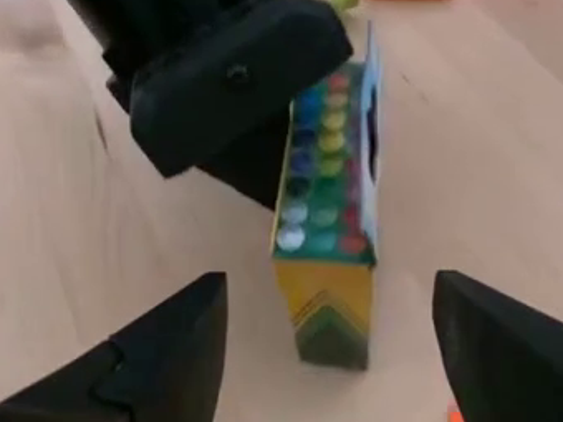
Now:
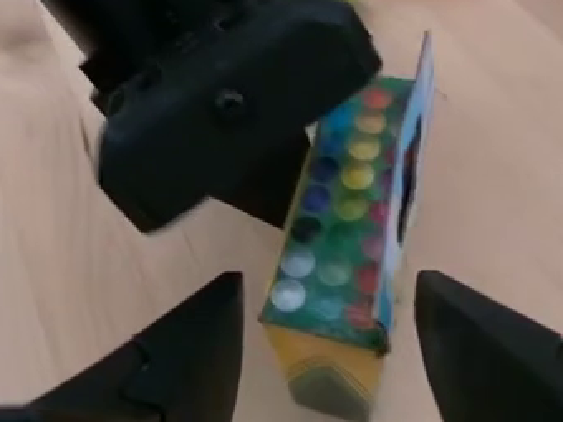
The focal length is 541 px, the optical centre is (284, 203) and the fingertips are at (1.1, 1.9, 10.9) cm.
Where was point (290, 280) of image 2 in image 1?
[290, 225]
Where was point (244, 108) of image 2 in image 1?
[247, 78]
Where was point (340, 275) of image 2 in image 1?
[330, 216]
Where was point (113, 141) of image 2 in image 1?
[146, 101]
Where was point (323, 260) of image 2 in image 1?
[314, 208]
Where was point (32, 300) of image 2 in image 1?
[54, 269]
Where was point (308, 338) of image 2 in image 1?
[310, 266]
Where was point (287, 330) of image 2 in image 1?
[292, 262]
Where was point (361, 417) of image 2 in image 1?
[360, 365]
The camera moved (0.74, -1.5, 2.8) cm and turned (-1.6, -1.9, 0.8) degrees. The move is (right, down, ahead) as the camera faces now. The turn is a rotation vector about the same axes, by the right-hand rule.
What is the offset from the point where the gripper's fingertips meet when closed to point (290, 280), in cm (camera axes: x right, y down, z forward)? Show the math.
Match in image 1: (290, 225)
Lens distortion: small
Without the rotation = (290, 225) rotated by (1.6, 1.9, -0.8) degrees = (308, 210)
Disparity in y = 210 - 280 = -70 px
Pixels from centre = 210 - 203 = 7 px
Depth = (focal length * move down - pixels from centre * move ahead) / disparity = (541 * (-1.5) - 7 * 2.8) / (-70) = (-811.5 - 19.6) / (-70) = -831.1 / (-70) = 11.9 cm
Right of the camera = (x - centre x) * depth / focal length = (290 - 284) * 11.9 / 541 = 0.1 cm
Down from the camera = (y - centre y) * depth / focal length = (280 - 203) * 11.9 / 541 = 1.7 cm
Offset = (right, down, depth) - fingertips = (0.1, 1.7, 11.9) - (1.1, 1.9, 10.9) = (-1.0, -0.2, 1.0) cm
Between the fingers? maybe
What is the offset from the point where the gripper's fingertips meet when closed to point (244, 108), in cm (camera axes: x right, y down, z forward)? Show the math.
Match in image 1: (247, 78)
Lens distortion: small
Without the rotation = (247, 78) rotated by (1.6, 1.9, -0.8) degrees = (263, 63)
Disparity in y = 63 - 108 = -45 px
Pixels from centre = 63 - 203 = -140 px
Depth = (focal length * move down - pixels from centre * move ahead) / disparity = (541 * (-1.5) - (-140) * 2.8) / (-45) = (-811.5 - (-392)) / (-45) = -419.5 / (-45) = 9.3 cm
Right of the camera = (x - centre x) * depth / focal length = (244 - 284) * 9.3 / 541 = -0.7 cm
Down from the camera = (y - centre y) * depth / focal length = (108 - 203) * 9.3 / 541 = -1.6 cm
Offset = (right, down, depth) - fingertips = (-0.7, -1.6, 9.3) - (1.1, 1.9, 10.9) = (-1.8, -3.5, -1.6) cm
Between the fingers? no
